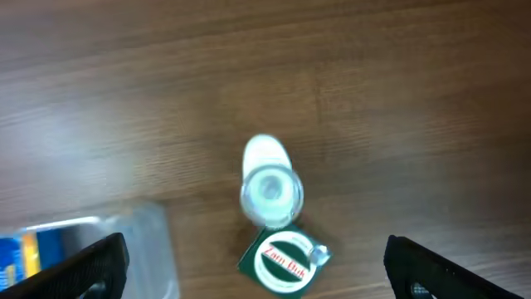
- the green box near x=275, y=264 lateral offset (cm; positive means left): -1.1
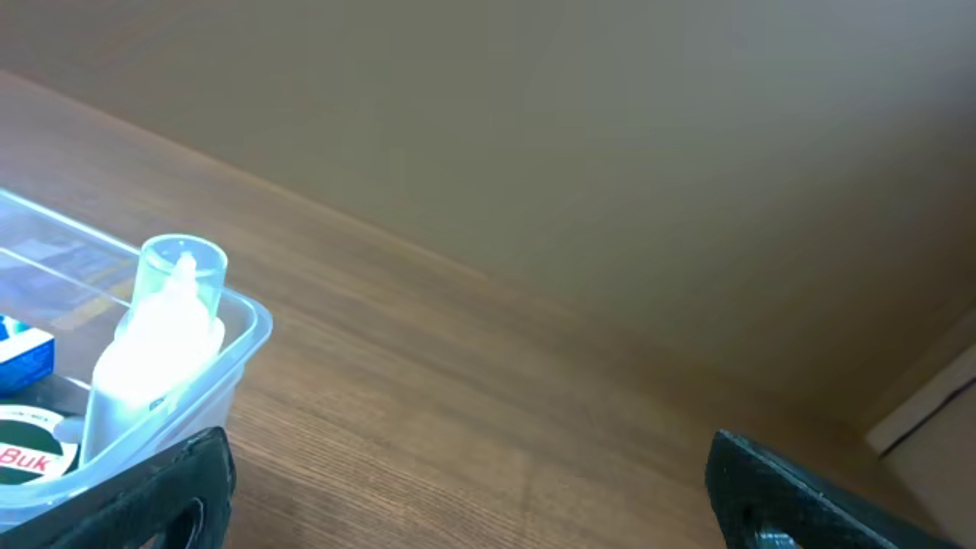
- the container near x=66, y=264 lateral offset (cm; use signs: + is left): +22.4
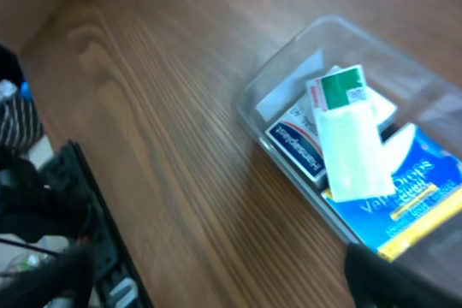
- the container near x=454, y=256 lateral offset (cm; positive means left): -20.3
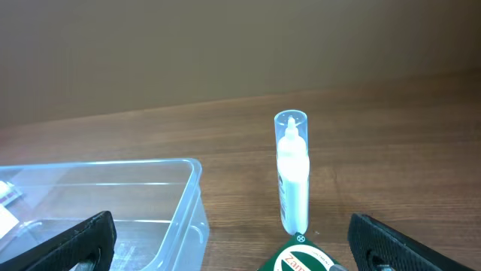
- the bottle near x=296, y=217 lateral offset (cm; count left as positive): -5.9
